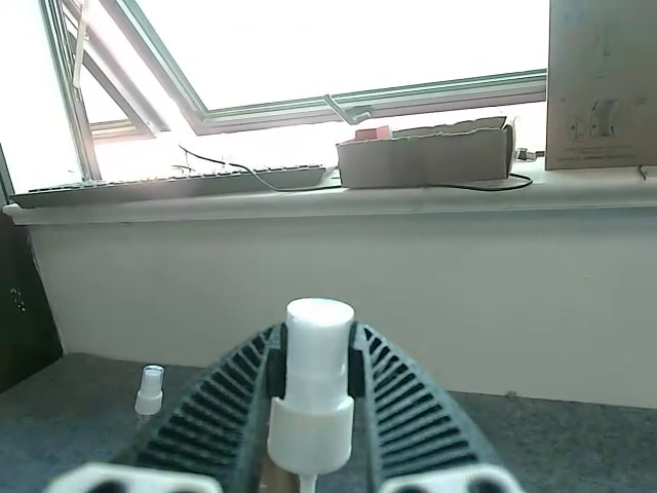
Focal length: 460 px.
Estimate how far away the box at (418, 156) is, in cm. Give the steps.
Physical size ~ 18.1 cm
Opposite edges: (339, 166), (513, 146)
Size in pixels = sqrt((513 - 339)**2 + (166 - 146)**2) = 175 px
Depth = focal length * physical size / size in pixels = 460 * 18.1 / 175 = 47.6 cm
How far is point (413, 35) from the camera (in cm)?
85.0
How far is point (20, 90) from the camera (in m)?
0.76
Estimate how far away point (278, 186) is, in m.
0.56
